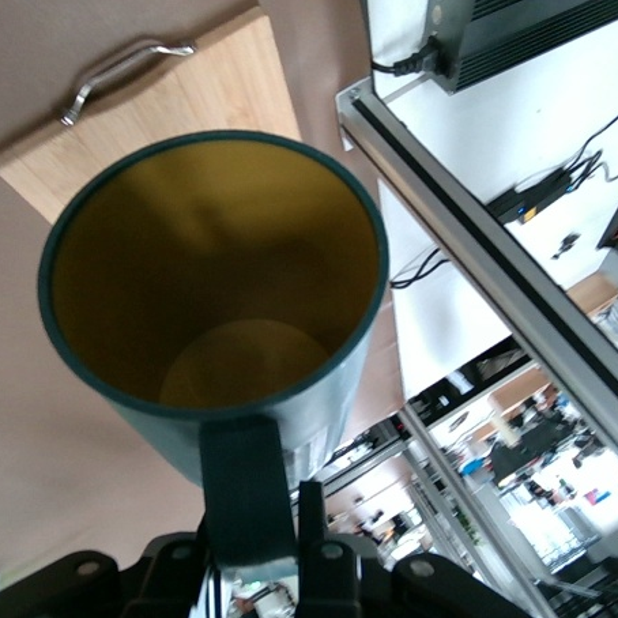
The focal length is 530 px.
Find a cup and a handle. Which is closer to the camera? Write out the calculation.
Cup: at (215, 271), depth ≈ 18.4 cm
Handle: at (245, 489), depth ≈ 10.9 cm
Compare the depths: 10.9 < 18.4
Closer: handle
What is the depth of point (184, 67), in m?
0.41
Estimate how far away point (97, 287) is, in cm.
14.4
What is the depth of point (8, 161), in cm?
39.4
